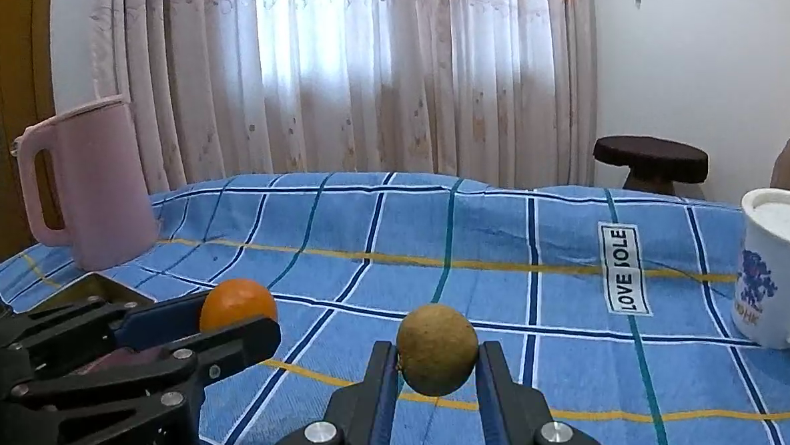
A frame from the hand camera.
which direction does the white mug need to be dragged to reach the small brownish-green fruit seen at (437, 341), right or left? left
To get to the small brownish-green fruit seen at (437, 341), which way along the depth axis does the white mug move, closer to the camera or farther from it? closer
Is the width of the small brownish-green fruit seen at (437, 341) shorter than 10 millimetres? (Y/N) N.
